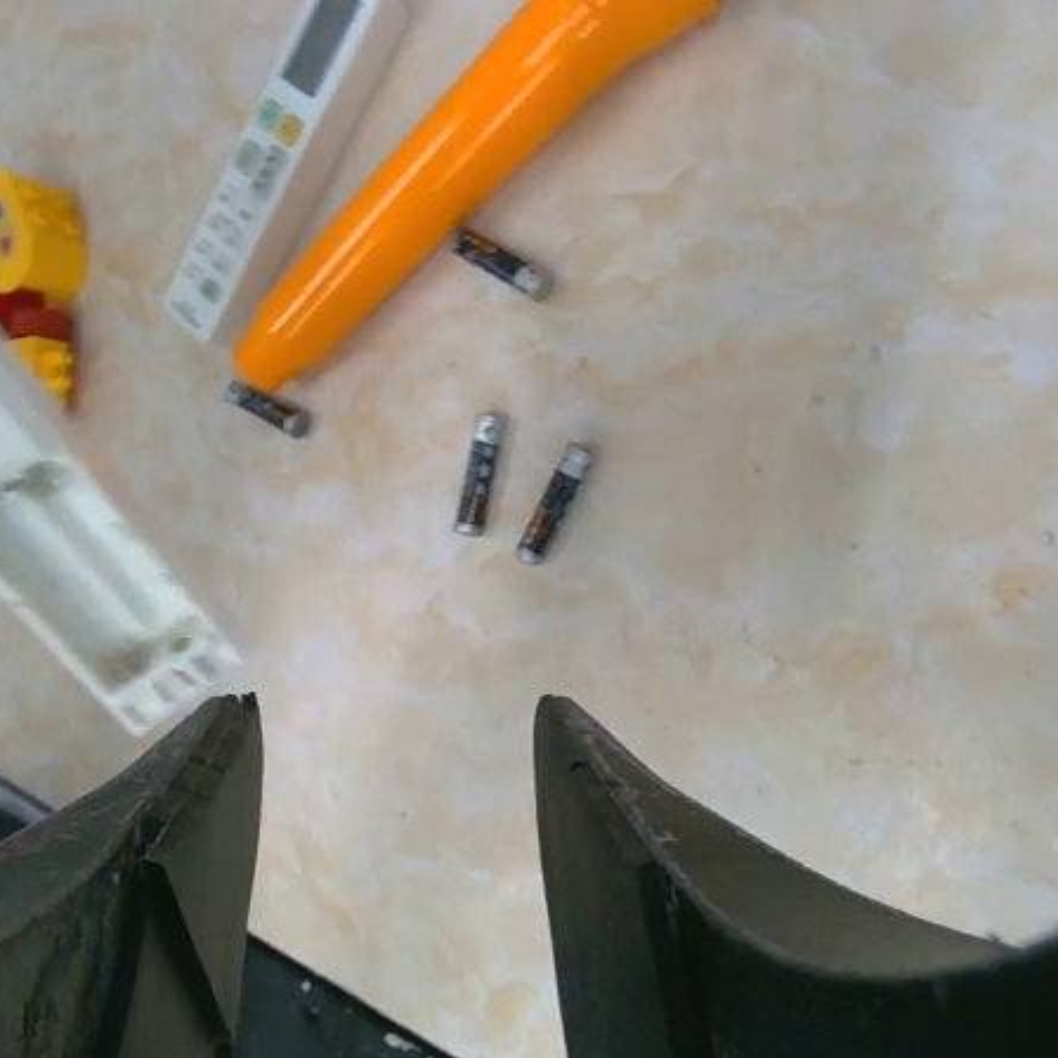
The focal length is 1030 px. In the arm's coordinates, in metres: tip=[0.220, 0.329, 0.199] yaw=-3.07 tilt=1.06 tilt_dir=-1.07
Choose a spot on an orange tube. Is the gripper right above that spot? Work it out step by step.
Orange tube: at (567, 46)
Where the gripper would land: (785, 669)
Gap right in the image ≈ -0.047 m
Gap up in the image ≈ 0.185 m
Image right, in the arm's axes = (cos(yaw), sin(yaw)) = (cos(-3.07), sin(-3.07)) = (-0.997, -0.072)
Image up, in the arm's axes = (-sin(yaw), cos(yaw)) = (0.072, -0.997)
Move = gap right × image right + gap up × image up = -0.047 × (-0.997, -0.072) + 0.185 × (0.072, -0.997) = (0.060, -0.181) m
Goal = tip + move = (0.220, 0.329) + (0.060, -0.181) = (0.280, 0.148) m
Distance to move = √(0.060² + (-0.181)²) = 0.191 m
Lined up (within 0.02 m)? 0.191 ≥ 0.02, so no
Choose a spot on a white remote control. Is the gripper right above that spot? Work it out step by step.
White remote control: at (282, 131)
Where the gripper would land: (785, 669)
Gap right in the image ≈ -0.176 m
Gap up in the image ≈ 0.201 m
Image right, in the arm's axes = (cos(yaw), sin(yaw)) = (cos(-3.07), sin(-3.07)) = (-0.997, -0.072)
Image up, in the arm's axes = (-sin(yaw), cos(yaw)) = (0.072, -0.997)
Move = gap right × image right + gap up × image up = -0.176 × (-0.997, -0.072) + 0.201 × (0.072, -0.997) = (0.190, -0.188) m
Goal = tip + move = (0.220, 0.329) + (0.190, -0.188) = (0.410, 0.141) m
Distance to move = √(0.190² + (-0.188)²) = 0.267 m
Lined up (within 0.02 m)? 0.267 ≥ 0.02, so no
